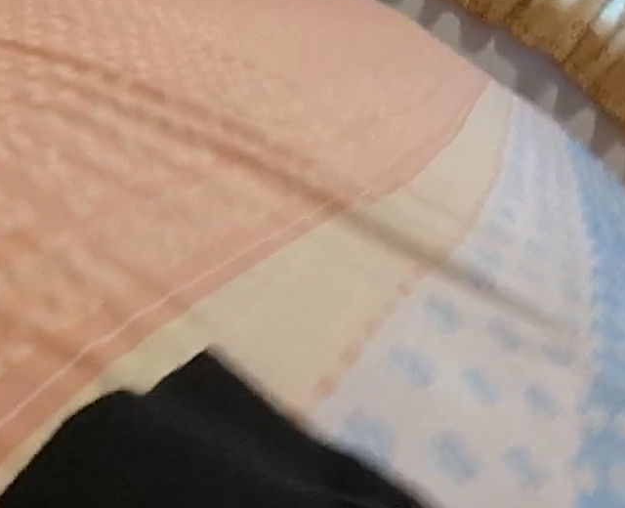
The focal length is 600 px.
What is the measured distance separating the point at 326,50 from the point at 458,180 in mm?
241

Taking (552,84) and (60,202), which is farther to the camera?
(552,84)

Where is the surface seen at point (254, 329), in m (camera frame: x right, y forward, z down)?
(-0.025, 0.258, 0.033)

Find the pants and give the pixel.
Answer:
[189,506]

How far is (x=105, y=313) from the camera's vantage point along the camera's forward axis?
214mm

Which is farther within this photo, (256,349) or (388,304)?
(388,304)

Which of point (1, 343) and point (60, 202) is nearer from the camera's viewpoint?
point (1, 343)

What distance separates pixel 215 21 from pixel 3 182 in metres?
0.385

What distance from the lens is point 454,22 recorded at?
2.149 m

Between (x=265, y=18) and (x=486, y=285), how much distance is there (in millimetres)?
434

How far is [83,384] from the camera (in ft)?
0.606

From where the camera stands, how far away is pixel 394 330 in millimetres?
325

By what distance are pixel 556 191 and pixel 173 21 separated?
580 millimetres

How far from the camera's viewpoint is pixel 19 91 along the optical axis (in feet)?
0.969

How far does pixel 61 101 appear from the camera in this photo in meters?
0.308

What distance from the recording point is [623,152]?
208.4 cm

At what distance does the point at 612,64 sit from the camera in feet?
6.346

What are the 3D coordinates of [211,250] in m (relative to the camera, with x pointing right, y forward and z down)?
(-0.048, 0.283, -0.003)
